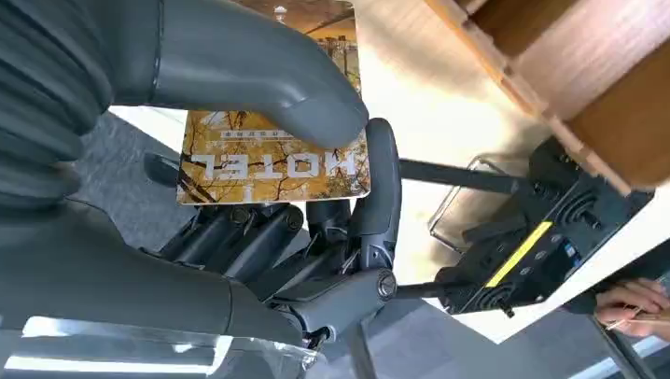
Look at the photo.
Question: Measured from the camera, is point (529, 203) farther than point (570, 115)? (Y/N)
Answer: Y

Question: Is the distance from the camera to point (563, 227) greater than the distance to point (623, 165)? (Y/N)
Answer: Y

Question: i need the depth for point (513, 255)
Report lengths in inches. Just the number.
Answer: 12.3

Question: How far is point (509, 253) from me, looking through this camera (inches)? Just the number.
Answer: 12.3

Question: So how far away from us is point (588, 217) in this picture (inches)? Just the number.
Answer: 11.8

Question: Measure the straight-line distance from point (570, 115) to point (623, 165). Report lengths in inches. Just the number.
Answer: 2.0

